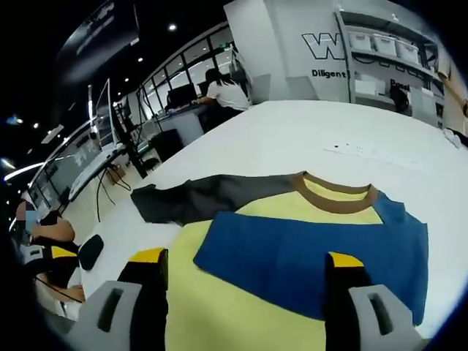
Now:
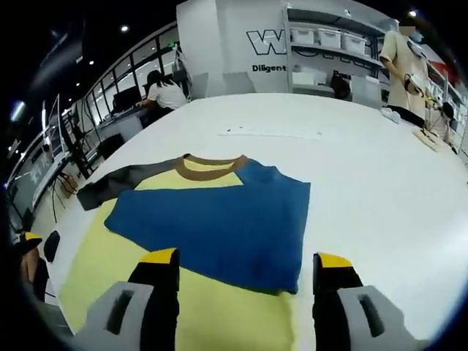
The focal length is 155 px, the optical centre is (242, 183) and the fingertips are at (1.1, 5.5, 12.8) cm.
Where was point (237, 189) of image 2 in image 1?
[379, 229]
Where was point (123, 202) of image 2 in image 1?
[222, 229]
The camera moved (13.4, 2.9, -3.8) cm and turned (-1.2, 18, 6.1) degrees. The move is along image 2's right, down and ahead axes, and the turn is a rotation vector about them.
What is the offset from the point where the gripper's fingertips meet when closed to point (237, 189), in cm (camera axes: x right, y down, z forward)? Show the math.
In image 1: (379, 229)
Lens distortion: too large to triangulate
Estimated depth ≈ 21.4 cm
Right of the camera = (x - centre x) · depth / focal length = (237 - 242) · 21.4 / 155 = -0.7 cm
Down from the camera = (y - centre y) · depth / focal length = (189 - 183) · 21.4 / 155 = 0.8 cm
Offset = (right, down, depth) - fingertips = (-0.7, 0.8, 21.4) - (1.1, 5.5, 12.8) = (-1.8, -4.7, 8.6) cm
Between the fingers? no
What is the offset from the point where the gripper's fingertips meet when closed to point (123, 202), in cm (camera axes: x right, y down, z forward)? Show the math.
In image 1: (222, 229)
Lens distortion: too large to triangulate
Estimated depth ≈ 21.5 cm
Right of the camera ≈ -21.5 cm
Down from the camera ≈ 3.4 cm
Offset = (right, down, depth) - fingertips = (-21.5, 3.4, 21.5) - (1.1, 5.5, 12.8) = (-22.6, -2.1, 8.7) cm
Between the fingers? no
